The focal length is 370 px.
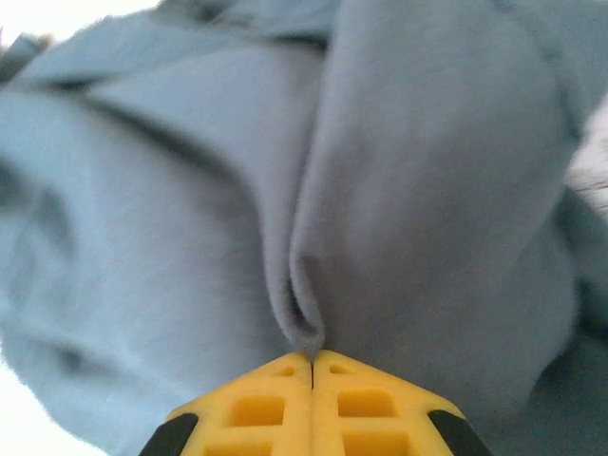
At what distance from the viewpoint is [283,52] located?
0.139 m

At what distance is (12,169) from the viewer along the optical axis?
17.7cm

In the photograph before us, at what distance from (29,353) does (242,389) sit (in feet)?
0.584

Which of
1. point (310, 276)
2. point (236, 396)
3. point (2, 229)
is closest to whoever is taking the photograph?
point (236, 396)

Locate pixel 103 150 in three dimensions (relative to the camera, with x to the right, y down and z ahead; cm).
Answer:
(-8.2, -3.1, 14.8)

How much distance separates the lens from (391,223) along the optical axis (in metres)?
0.113

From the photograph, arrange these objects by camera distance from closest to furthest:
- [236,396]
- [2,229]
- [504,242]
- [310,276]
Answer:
[236,396], [310,276], [504,242], [2,229]

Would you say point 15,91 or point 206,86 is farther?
point 15,91

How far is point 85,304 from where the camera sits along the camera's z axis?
0.153 m

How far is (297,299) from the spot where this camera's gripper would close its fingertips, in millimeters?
18

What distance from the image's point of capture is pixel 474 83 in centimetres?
12.3

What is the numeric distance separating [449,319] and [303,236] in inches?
2.17

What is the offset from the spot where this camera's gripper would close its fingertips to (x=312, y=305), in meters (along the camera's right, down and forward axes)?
(0.000, -0.015, 0.005)

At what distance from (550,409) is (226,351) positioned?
122mm

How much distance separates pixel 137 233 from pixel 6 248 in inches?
3.63

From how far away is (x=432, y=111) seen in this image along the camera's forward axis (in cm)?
11.8

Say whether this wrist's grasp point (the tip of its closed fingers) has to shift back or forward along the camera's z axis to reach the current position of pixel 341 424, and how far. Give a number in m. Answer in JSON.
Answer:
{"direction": "back", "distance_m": 0.033}

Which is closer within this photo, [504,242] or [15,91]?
[504,242]

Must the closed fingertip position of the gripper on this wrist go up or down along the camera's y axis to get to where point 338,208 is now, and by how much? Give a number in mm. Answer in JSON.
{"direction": "up", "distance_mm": 41}

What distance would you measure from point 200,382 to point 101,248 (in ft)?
0.212

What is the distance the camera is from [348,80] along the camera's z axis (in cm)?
11.3

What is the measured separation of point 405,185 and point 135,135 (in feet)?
0.356

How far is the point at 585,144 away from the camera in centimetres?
17.1

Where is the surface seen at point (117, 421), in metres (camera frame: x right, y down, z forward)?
(-0.087, 0.089, 0.168)

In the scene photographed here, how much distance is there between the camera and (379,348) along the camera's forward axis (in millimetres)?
109

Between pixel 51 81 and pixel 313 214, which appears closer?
pixel 313 214

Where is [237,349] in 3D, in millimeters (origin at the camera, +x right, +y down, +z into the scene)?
(-21, 37, 114)
